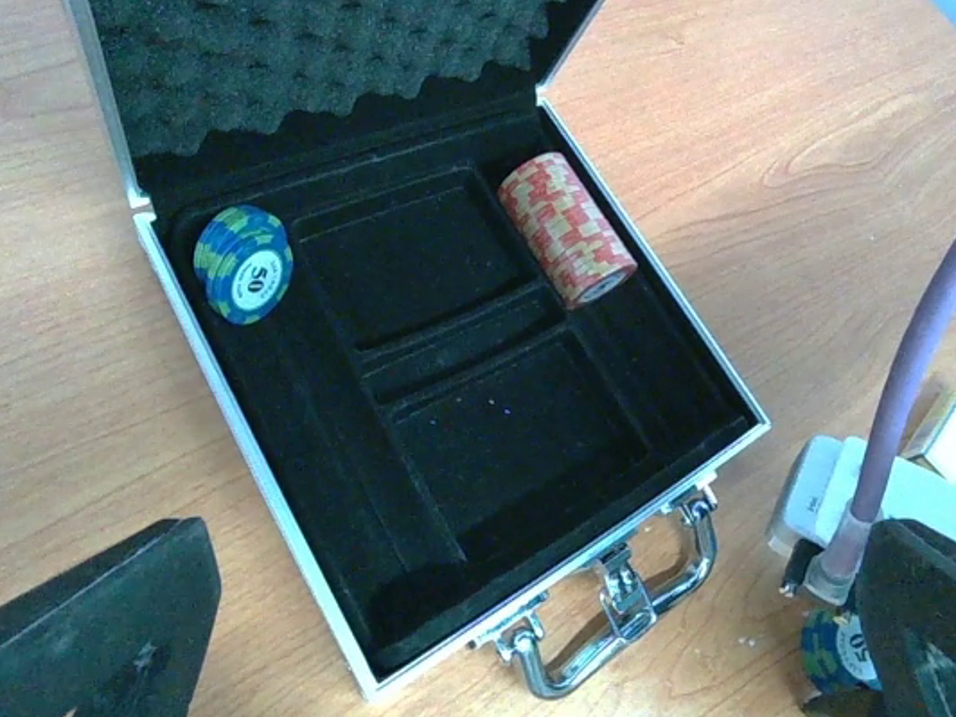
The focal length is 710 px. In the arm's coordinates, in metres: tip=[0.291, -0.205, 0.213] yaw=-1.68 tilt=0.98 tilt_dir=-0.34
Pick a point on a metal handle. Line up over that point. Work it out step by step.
Metal handle: pixel (620, 620)
Spot straight below the gripper: (380, 642)
Offset right in the picture: about 0.097 m
Offset up in the picture: about 0.012 m
Picture right, in the arm's axes = (cos(yaw), sin(yaw)) = (cos(-1.68), sin(-1.68)) = (-0.109, -0.994)
Picture up, in the arm's axes = (-sin(yaw), cos(yaw)) = (0.994, -0.109)
Move = offset right * picture right + offset up * picture up = 0.097 * (-0.109, -0.994) + 0.012 * (0.994, -0.109) = (0.001, -0.098) m
New position = tip + move = (0.291, -0.205) + (0.001, -0.098) = (0.292, -0.303) m
Length of the move = sqrt(0.001^2 + (-0.098)^2) = 0.098 m
Already lined up (within 0.02 m)? 0.098 >= 0.02, so no
